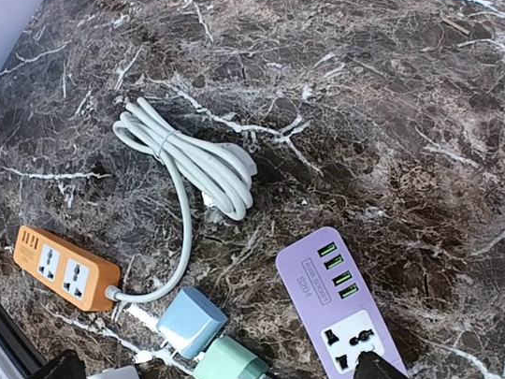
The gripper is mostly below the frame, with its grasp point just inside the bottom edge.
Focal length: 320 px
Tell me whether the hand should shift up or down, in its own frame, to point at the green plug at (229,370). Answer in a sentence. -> In the tool frame, pointing straight at the green plug at (229,370) requires the gripper to move down.
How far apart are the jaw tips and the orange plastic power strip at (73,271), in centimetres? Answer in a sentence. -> The distance from the fingertips to the orange plastic power strip at (73,271) is 24.5 centimetres.
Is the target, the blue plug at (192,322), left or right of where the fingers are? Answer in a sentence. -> To bring the tool in line with the blue plug at (192,322), nudge it left.
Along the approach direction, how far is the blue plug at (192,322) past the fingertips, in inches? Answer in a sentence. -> The along-axis distance from the fingertips to the blue plug at (192,322) works out to 4.5 inches.
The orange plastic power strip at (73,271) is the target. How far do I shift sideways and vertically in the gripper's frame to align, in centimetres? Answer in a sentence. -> The in-plane displacement from the gripper axis to the orange plastic power strip at (73,271) amounts to 14.5 centimetres left and 9.2 centimetres down.
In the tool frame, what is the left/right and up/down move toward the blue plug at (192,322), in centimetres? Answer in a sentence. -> To center the blue plug at (192,322) on the tool axis, the gripper moves 2.1 centimetres left and 9.0 centimetres down.
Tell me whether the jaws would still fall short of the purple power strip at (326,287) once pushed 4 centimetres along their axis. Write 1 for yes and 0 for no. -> 1
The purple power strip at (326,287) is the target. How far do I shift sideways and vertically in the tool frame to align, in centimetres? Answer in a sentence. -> The alignment correction needed for the purple power strip at (326,287) in the end effector's frame is 6.9 centimetres right and 4.3 centimetres down.
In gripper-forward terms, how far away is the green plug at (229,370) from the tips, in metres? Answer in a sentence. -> Projected onto the approach axis, the distance from the fingertips to the green plug at (229,370) comes to 0.082 metres.
